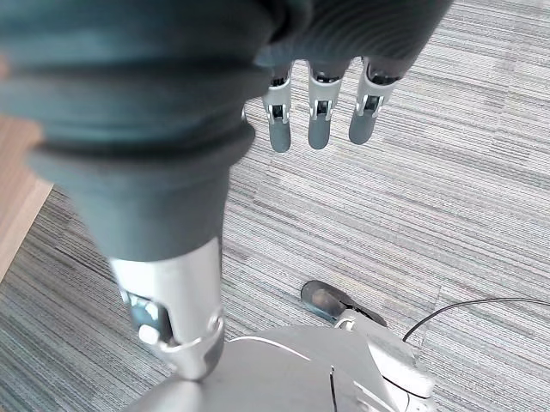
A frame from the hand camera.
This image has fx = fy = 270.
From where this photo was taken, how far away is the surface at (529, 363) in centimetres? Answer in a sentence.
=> In this image, the depth of the surface at (529, 363) is roughly 51.8 centimetres.
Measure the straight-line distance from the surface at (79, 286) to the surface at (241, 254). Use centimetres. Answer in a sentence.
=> Measured point to point, the surface at (79, 286) and the surface at (241, 254) are 44.3 centimetres apart.
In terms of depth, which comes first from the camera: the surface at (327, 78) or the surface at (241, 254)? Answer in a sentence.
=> Depth-wise, of the surface at (327, 78) and the surface at (241, 254), the nearer is the surface at (327, 78).
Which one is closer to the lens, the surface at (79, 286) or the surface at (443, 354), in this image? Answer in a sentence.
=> Checking the surface at (79, 286) against the surface at (443, 354), the one with less depth is the surface at (443, 354).
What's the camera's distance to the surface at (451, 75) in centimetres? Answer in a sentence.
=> The camera depth at the surface at (451, 75) is 66.5 centimetres.
